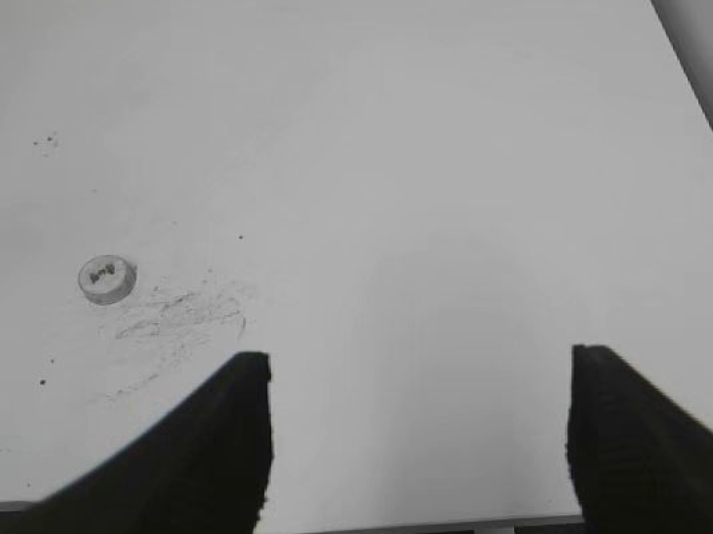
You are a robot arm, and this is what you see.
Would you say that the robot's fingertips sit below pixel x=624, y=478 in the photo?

No.

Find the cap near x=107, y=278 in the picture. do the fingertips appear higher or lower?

The fingertips are lower in the picture.

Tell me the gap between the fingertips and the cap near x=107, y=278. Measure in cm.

It's 33.7cm.

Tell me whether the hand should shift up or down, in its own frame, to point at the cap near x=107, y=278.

Move down.

